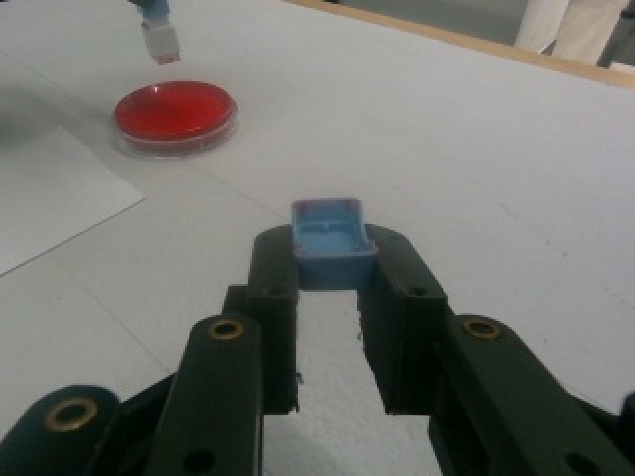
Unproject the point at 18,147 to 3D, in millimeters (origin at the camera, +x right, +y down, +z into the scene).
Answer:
(-188, -57, 258)

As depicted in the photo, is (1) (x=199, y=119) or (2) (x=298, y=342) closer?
(2) (x=298, y=342)

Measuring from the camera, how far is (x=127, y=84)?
1.082 feet

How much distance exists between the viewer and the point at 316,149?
270 mm

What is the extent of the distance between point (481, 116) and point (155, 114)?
0.223m

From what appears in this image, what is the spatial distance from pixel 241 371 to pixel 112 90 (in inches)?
12.86

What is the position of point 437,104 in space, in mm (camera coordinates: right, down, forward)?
(88, -99, 323)

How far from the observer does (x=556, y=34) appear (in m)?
2.078

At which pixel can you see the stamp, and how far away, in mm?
(159, 36), 240 mm

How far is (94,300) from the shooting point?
0.579ft

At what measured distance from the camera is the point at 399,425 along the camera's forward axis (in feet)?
0.480

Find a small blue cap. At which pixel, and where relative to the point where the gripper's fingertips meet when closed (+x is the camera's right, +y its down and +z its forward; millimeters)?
(326, 238), offset (1, -6, -10)

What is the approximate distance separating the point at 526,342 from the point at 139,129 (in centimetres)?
23.1

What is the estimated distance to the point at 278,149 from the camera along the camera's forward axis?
268 mm

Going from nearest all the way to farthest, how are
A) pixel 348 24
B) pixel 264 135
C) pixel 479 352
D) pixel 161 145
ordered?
pixel 479 352, pixel 161 145, pixel 264 135, pixel 348 24

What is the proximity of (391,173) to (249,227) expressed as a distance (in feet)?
0.306

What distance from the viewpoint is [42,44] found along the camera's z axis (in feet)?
1.254

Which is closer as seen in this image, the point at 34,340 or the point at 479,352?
the point at 479,352

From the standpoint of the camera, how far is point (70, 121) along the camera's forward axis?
0.929 feet
